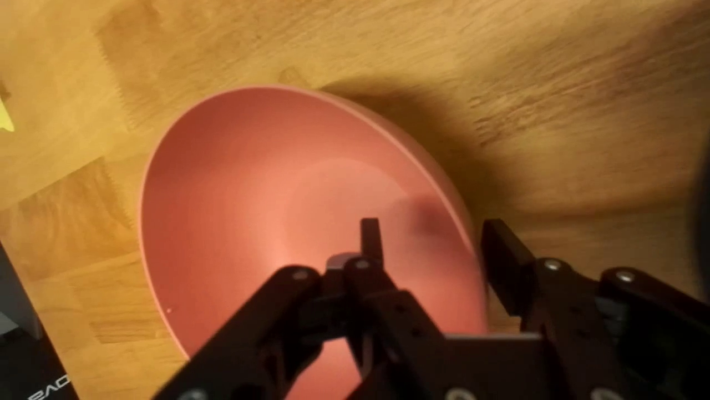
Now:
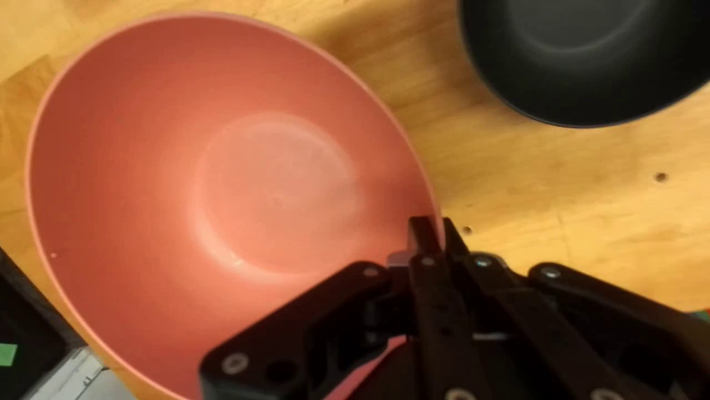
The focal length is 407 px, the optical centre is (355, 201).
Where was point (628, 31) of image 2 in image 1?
out of view
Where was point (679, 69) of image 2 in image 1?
out of view
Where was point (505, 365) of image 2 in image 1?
on the gripper
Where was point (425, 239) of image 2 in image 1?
on the gripper
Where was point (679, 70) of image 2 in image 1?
out of view
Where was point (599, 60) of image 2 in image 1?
out of view
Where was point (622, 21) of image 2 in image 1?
out of view
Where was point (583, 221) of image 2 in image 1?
out of view
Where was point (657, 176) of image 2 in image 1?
out of view
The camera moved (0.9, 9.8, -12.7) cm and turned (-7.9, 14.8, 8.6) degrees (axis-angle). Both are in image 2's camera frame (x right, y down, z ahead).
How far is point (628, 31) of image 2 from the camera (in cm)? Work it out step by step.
Match in image 1: out of view, so can't triangulate
Depth ≈ 28.8 cm
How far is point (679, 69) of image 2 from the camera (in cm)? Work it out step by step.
Match in image 1: out of view, so can't triangulate
Depth ≈ 25.9 cm
